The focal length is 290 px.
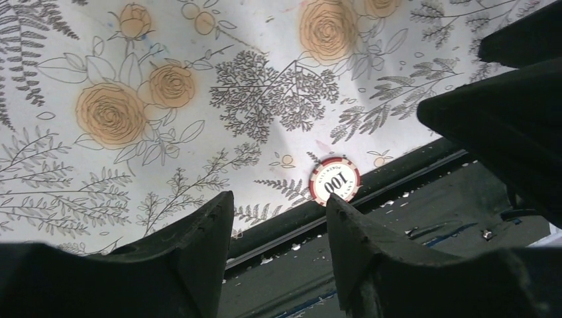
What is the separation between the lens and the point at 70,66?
0.163m

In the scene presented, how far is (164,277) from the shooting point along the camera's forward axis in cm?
6.4

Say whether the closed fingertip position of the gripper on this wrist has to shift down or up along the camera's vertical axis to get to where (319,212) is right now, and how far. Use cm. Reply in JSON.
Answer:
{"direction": "down", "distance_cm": 2.2}

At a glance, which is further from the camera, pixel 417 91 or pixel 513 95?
pixel 417 91

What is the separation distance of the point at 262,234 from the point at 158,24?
0.161 m

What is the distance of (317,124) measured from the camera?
0.665ft

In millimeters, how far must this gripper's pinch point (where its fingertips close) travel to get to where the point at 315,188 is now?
71

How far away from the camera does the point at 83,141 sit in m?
0.177

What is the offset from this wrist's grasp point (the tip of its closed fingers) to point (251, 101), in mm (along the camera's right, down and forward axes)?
(-18, -59, 40)

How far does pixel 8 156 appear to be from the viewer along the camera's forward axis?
0.562 feet

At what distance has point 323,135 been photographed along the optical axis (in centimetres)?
20.6

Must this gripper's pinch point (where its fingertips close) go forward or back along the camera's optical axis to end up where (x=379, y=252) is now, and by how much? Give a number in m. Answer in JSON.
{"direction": "back", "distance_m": 0.076}

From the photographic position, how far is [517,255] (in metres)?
0.033

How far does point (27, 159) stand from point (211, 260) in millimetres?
153

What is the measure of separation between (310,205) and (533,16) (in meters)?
0.171

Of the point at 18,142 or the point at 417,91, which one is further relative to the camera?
the point at 417,91

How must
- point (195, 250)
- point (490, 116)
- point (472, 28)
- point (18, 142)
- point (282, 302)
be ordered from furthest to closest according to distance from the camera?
point (282, 302)
point (472, 28)
point (18, 142)
point (490, 116)
point (195, 250)

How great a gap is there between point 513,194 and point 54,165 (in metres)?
0.363

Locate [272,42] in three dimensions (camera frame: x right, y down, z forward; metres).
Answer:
(-0.006, -0.076, 0.180)

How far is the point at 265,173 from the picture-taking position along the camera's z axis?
0.678 feet

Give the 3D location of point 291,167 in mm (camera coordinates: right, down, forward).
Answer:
(7, 4, 209)

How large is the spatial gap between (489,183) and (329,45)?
0.620 ft

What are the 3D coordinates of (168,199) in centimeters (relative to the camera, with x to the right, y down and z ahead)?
(-8.0, 2.6, 19.9)

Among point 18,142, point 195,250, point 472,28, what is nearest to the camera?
point 195,250

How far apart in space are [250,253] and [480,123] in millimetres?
179

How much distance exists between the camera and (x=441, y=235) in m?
0.255
